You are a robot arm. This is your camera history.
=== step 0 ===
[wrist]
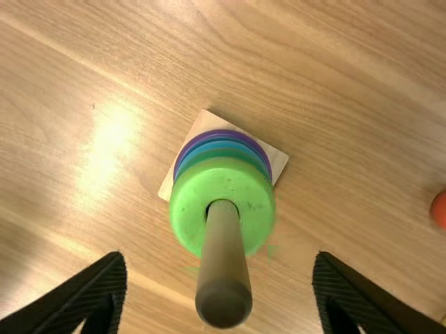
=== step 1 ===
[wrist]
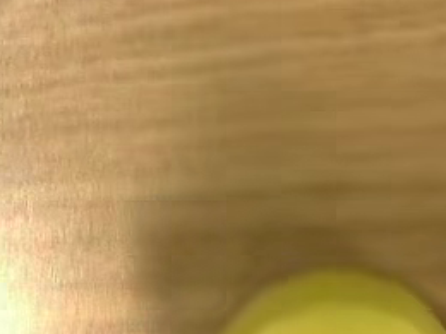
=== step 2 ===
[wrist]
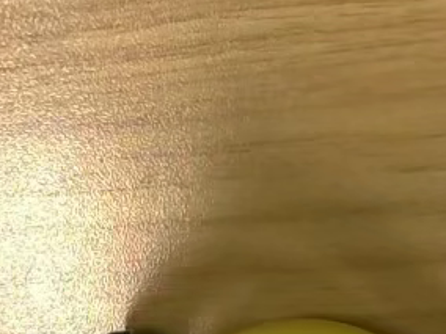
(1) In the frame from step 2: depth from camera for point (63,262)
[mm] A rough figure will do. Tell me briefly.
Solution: Estimated at 99 mm.
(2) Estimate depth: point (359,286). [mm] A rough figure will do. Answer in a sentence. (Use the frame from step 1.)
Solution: The camera is 119 mm from point (359,286).
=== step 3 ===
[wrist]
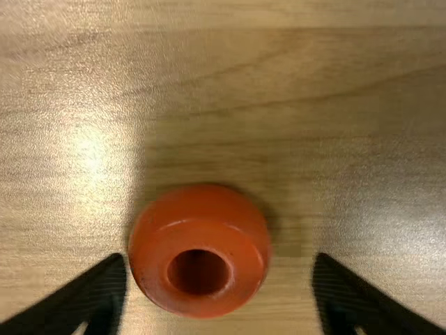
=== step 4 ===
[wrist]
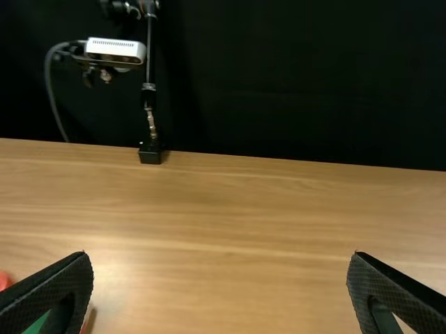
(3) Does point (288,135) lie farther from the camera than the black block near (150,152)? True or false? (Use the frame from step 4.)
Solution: true
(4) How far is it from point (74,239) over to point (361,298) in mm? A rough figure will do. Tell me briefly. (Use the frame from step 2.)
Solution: Estimated: 45 mm.
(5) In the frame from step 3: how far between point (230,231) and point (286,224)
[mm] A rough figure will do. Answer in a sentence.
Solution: The distance is about 30 mm.
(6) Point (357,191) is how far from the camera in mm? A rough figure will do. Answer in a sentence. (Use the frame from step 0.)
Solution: I'd say 248 mm.
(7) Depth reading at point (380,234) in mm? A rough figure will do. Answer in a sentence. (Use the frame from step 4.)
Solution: It's about 482 mm away.
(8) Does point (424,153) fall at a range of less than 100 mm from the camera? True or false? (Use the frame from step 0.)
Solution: false
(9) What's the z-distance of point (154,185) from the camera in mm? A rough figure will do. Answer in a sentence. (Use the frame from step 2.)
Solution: The camera is 94 mm from point (154,185).
